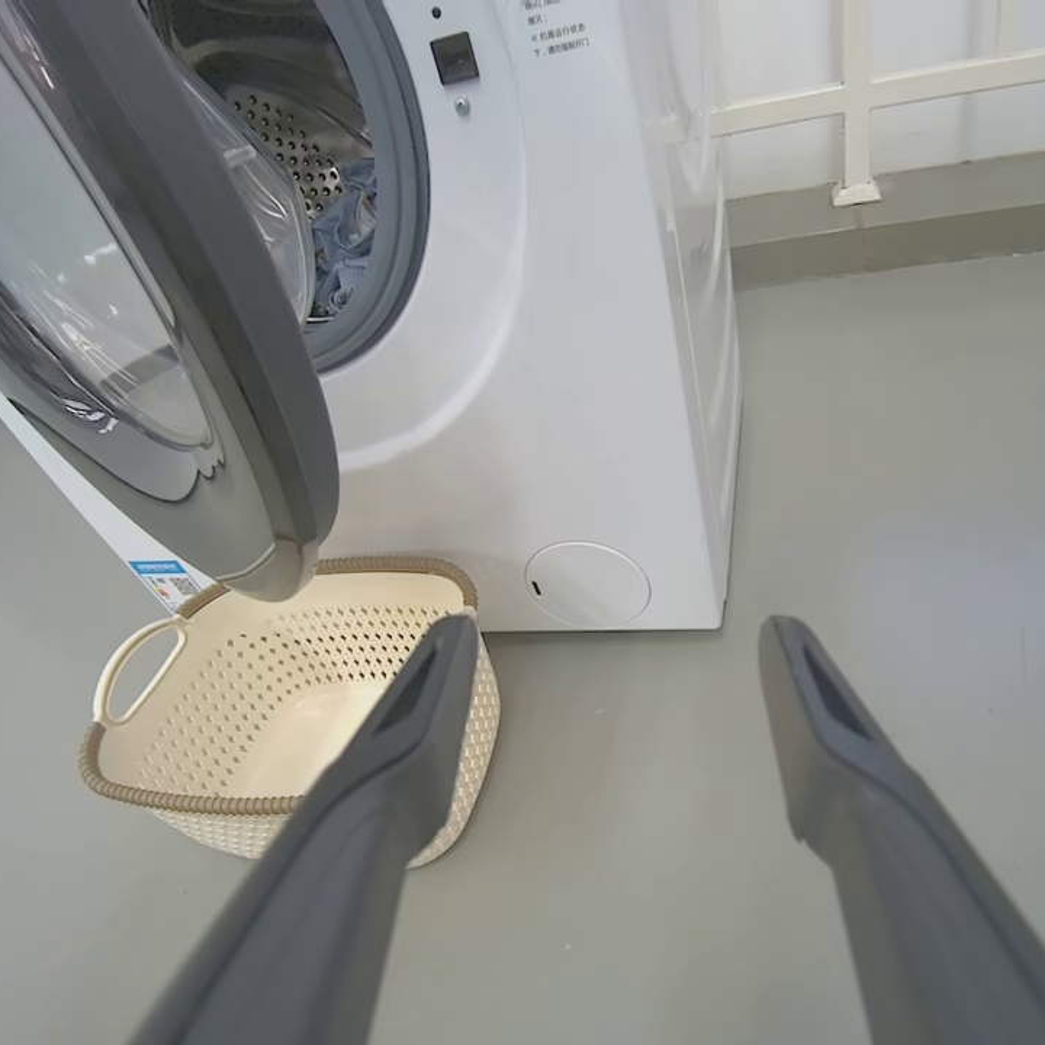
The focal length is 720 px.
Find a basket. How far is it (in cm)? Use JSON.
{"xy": [269, 684], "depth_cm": 65.4}
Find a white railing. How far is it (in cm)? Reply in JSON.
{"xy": [843, 99], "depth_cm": 100.9}
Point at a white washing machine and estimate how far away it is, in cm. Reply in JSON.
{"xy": [108, 169], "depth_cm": 20.3}
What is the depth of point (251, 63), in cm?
67.1
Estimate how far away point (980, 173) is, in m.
1.122
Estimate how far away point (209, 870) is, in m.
0.563
